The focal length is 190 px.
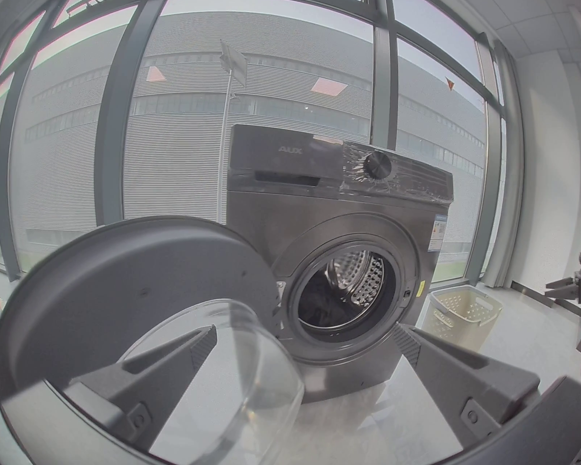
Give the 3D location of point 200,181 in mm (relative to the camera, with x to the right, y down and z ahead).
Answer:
(-462, -262, 906)

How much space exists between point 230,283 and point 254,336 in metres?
0.074

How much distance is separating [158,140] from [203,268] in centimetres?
101.5

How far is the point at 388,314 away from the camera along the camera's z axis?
19.11 inches

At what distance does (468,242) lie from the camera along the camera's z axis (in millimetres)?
1403

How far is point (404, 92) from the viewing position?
2.971 feet

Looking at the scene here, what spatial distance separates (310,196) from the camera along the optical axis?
352 millimetres

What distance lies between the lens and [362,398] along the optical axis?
0.543 metres

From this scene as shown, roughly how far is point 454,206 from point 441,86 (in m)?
0.979

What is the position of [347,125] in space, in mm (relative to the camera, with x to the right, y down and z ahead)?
(323, -612, 965)

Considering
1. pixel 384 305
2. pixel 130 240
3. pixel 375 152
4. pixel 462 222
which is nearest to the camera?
pixel 130 240

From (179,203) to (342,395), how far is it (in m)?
1.140

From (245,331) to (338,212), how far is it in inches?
10.71

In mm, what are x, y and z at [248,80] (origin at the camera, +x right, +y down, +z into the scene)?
(-228, -788, 809)

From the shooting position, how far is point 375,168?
35.0 cm

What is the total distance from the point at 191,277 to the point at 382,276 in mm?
500

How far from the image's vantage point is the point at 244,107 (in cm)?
84.6

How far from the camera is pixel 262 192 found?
33.6 centimetres

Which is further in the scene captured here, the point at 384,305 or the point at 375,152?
the point at 384,305

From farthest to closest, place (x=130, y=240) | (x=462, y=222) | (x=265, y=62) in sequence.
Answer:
(x=462, y=222)
(x=265, y=62)
(x=130, y=240)

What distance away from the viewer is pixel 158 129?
794 mm

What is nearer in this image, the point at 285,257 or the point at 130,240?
the point at 130,240

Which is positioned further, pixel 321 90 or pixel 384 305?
pixel 321 90
